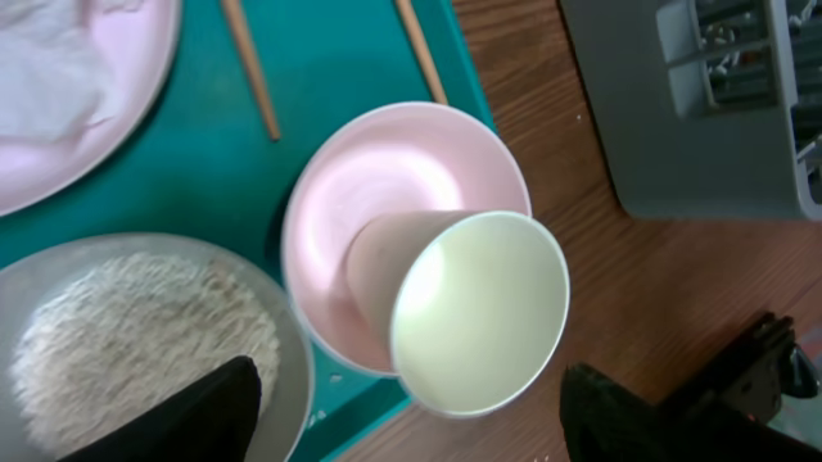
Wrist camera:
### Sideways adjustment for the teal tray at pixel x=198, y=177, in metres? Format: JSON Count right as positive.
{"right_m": -0.095}

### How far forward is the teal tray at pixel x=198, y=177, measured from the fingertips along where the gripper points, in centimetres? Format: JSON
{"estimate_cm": 10.7}

